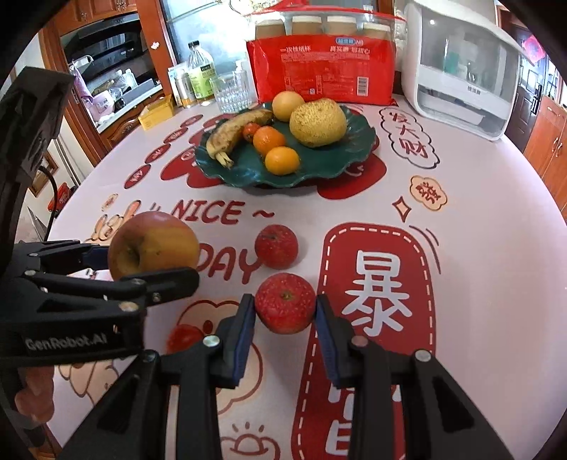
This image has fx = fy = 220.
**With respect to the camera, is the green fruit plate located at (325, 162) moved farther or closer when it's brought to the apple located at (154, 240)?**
closer

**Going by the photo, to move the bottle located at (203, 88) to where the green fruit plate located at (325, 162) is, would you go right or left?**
right

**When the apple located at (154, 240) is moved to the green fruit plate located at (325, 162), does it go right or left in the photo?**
right

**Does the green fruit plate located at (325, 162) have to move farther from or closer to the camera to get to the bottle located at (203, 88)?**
farther

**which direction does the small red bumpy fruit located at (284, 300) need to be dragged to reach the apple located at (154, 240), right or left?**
left

